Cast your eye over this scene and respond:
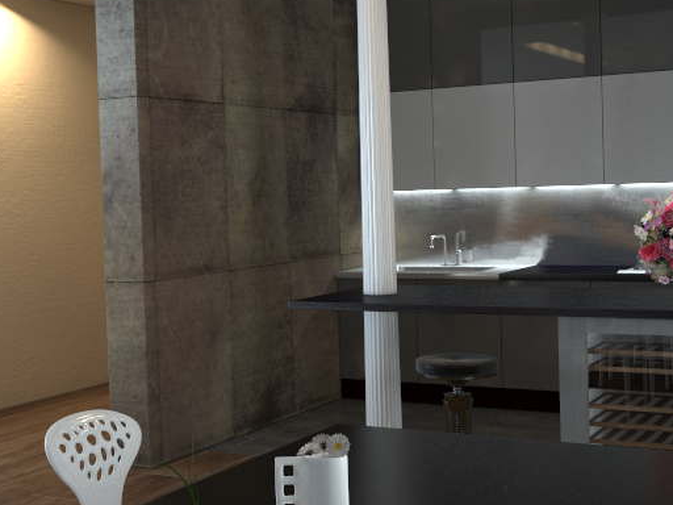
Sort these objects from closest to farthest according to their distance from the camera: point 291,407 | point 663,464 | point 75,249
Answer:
point 663,464 < point 291,407 < point 75,249

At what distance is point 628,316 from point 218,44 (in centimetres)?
308

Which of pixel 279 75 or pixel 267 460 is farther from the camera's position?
pixel 279 75

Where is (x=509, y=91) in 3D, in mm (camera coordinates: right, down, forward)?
(1183, -1107, 8073)

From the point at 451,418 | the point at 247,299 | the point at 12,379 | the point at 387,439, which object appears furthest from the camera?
the point at 12,379

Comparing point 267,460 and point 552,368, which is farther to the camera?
point 552,368

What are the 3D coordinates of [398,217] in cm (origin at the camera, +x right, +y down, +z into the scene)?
(47, -27, 891)

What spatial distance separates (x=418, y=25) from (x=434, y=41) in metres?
0.17

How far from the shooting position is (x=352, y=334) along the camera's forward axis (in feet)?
27.1

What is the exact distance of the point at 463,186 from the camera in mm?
8267

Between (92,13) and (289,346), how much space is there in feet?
10.7

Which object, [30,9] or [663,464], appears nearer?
[663,464]

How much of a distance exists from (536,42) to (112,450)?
393 centimetres

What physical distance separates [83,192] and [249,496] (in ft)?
21.0

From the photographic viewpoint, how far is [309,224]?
795 cm

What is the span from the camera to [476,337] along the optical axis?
7.85 meters

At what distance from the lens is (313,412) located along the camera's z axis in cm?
787

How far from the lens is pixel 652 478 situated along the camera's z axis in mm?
3033

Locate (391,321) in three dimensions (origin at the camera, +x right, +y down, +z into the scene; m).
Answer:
(0.28, 0.36, 6.12)

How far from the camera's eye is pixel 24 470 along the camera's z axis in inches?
251

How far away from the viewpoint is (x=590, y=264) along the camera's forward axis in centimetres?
827

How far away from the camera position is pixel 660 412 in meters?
5.13

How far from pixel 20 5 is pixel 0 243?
1.74 m
